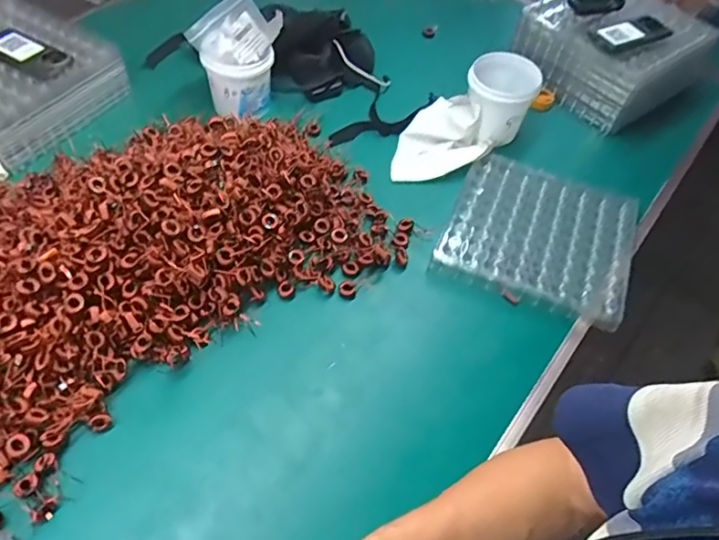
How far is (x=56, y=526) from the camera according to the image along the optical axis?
1.834 ft

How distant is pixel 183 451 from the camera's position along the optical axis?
0.63 metres

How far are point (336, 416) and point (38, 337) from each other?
0.39m

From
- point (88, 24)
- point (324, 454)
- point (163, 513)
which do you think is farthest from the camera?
point (88, 24)

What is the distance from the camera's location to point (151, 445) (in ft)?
2.05

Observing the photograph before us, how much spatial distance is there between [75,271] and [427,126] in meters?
0.65

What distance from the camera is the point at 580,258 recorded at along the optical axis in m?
0.85

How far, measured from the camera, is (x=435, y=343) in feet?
2.49

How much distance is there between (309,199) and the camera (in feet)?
2.73

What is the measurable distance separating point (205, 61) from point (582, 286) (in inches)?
28.45

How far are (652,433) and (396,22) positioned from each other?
1186 millimetres

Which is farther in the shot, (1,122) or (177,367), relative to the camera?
(1,122)

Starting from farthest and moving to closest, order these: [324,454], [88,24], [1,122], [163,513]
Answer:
1. [88,24]
2. [1,122]
3. [324,454]
4. [163,513]

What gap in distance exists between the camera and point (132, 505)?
581 millimetres

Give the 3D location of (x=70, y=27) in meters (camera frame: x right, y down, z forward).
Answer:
(-0.554, -0.460, 1.024)

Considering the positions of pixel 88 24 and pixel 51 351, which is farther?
pixel 88 24

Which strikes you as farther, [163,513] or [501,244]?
[501,244]

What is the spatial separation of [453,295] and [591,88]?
0.54 m

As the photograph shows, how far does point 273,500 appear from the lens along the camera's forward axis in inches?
23.89

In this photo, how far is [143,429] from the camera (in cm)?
63.5

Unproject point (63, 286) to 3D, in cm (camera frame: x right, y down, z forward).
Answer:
(-37.7, 2.3, 65.5)

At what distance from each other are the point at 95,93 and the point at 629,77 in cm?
96.2

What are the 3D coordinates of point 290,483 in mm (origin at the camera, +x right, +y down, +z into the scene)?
(-84, 262, 622)
